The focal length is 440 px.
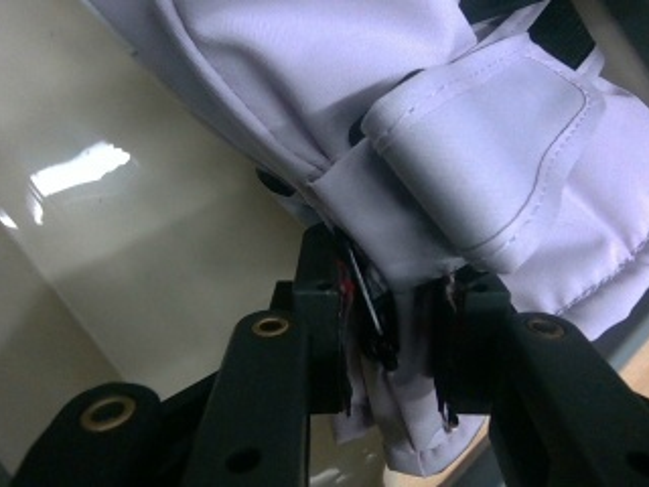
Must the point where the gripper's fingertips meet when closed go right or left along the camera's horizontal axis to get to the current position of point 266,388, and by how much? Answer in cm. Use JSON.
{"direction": "left", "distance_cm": 2.2}

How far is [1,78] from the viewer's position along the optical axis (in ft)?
0.50

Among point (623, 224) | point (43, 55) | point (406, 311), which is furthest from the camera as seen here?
point (43, 55)

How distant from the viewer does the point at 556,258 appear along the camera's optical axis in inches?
3.90

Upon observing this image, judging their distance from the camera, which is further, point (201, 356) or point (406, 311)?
point (201, 356)

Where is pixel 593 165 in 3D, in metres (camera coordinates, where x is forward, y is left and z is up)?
(0.116, -0.073, 0.021)

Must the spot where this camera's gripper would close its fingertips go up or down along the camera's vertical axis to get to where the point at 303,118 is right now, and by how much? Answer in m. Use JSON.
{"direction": "up", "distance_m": 0.030}

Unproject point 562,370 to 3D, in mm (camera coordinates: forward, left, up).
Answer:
(60, -33, -18)

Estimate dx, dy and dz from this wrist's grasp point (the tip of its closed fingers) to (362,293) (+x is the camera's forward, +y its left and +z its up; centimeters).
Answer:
(-2.6, 0.6, -0.2)

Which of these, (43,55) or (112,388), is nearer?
(112,388)

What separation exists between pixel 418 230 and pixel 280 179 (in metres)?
0.03

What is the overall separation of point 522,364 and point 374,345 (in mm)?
32

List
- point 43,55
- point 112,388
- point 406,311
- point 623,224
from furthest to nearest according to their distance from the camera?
point 43,55 → point 623,224 → point 406,311 → point 112,388

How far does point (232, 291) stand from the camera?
164mm

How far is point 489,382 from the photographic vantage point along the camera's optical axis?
3.10 inches

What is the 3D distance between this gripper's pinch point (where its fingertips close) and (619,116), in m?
0.08

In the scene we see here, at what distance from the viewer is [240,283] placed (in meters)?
0.17

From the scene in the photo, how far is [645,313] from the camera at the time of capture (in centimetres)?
10.5

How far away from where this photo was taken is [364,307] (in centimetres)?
8.8

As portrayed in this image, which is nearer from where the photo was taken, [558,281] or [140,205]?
[558,281]

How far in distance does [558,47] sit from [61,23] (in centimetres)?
16.7

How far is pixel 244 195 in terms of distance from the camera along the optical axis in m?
0.17

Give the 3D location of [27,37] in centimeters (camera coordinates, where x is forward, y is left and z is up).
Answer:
(15.6, 10.3, 7.2)

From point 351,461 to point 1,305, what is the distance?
13.2 cm

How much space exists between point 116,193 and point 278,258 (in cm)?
6.2

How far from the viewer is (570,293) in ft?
0.31

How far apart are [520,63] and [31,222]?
155 millimetres
